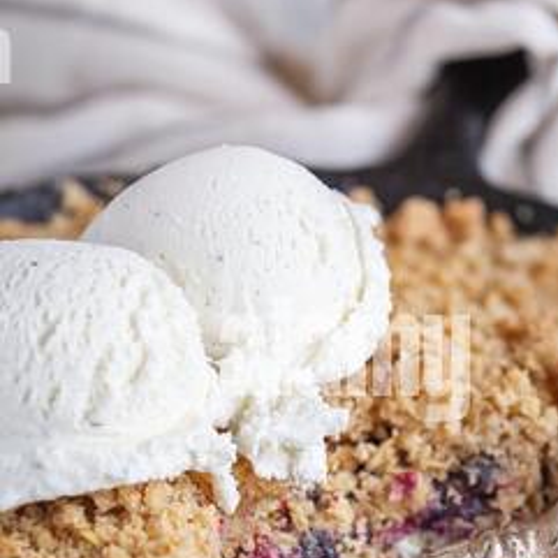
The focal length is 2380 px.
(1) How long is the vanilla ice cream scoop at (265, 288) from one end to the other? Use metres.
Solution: ~0.061 m
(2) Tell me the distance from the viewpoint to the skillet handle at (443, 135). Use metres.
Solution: ~0.542 m
